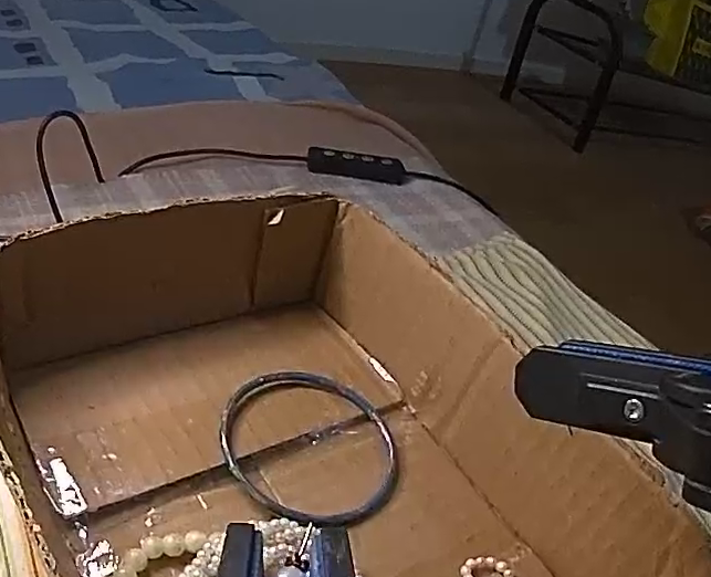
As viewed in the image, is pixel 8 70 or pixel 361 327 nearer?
pixel 361 327

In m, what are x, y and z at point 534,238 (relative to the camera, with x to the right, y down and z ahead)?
(0.337, -0.099, 1.253)

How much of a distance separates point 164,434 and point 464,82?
74.79 inches

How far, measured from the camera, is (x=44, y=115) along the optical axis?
492mm

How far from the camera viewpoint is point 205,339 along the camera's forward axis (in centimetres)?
29.3

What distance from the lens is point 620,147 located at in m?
1.87

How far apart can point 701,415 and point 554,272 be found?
31.2 cm

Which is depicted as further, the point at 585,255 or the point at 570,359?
the point at 585,255

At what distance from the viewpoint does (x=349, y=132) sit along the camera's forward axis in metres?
0.55

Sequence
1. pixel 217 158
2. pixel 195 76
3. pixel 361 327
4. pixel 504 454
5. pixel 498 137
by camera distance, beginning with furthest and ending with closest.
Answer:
pixel 498 137 → pixel 195 76 → pixel 217 158 → pixel 361 327 → pixel 504 454

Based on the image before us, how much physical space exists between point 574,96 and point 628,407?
2138 mm

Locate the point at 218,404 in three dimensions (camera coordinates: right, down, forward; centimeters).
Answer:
(-5.4, 4.5, 26.4)

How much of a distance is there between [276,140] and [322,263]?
8.05 inches

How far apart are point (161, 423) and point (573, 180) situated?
4.769ft

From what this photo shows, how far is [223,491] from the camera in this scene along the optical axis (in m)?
0.23

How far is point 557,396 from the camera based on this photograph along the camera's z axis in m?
0.17

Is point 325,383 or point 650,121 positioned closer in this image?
point 325,383

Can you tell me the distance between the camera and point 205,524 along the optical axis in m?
0.22

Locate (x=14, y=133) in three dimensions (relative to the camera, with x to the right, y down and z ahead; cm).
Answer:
(-23.5, -11.6, 43.0)

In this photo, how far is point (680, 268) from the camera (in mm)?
1333

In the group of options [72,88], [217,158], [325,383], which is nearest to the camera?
[325,383]

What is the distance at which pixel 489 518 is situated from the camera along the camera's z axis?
25.4 centimetres

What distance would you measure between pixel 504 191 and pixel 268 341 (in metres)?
1.17
